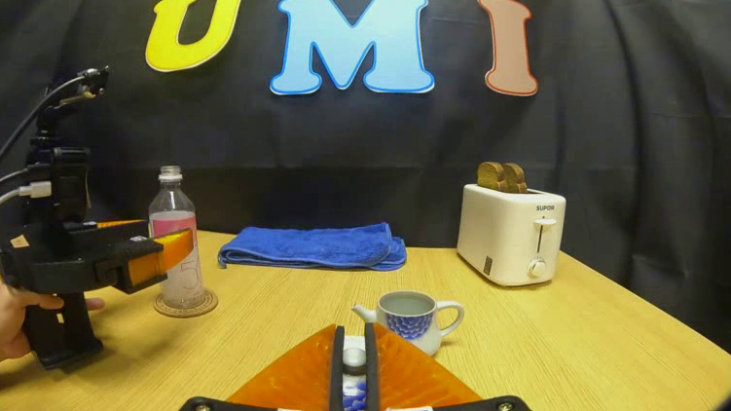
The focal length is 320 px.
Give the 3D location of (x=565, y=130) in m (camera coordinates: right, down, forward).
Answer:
(0.502, -0.206, 0.643)

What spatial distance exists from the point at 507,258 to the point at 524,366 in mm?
220

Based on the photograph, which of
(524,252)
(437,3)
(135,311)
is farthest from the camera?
(437,3)

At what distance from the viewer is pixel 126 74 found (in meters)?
0.574

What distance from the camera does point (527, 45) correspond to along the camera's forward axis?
599 millimetres

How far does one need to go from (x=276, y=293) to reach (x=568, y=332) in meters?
0.402

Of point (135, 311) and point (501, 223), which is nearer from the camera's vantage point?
point (135, 311)

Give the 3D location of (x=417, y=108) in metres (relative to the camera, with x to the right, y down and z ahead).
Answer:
(0.111, -0.230, 0.620)

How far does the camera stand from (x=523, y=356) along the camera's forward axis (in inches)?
10.48

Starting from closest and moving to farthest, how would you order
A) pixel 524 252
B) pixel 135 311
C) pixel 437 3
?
pixel 135 311 < pixel 524 252 < pixel 437 3

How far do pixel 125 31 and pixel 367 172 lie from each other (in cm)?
84.8

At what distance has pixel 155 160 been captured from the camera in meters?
0.631

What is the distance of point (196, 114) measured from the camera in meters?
0.608

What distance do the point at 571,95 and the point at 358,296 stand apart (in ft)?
2.395

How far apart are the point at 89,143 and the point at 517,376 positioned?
1.068 meters

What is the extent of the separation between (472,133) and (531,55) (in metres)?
0.302

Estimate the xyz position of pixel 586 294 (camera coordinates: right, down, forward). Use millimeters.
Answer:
(359, 167, 394)

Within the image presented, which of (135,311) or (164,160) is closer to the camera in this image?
(135,311)

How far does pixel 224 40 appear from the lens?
563mm

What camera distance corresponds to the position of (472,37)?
0.590m

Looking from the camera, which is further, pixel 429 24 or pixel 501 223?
pixel 429 24

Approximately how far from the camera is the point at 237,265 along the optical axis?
1.703 ft

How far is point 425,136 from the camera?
0.634 meters
